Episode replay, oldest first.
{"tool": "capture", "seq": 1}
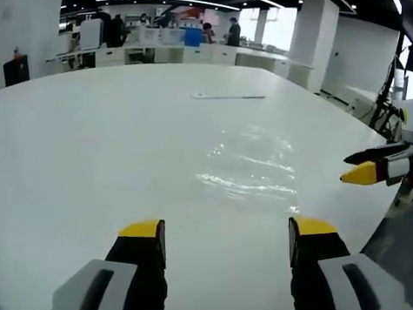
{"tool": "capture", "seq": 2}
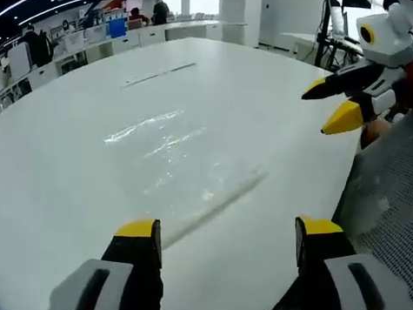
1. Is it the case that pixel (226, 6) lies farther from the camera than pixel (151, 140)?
Yes.
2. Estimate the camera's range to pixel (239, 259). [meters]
Approximately 0.17 m.
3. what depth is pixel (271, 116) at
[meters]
Approximately 0.35 m.
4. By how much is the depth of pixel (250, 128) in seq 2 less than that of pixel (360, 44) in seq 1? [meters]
2.57 m.
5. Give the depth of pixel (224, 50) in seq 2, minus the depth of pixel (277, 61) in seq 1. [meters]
-2.00 m.
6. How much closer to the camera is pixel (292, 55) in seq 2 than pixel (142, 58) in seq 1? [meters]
1.75 m.
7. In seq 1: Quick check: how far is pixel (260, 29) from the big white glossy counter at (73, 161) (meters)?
Approximately 6.76 m.
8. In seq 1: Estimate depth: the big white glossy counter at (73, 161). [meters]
Approximately 0.28 m.
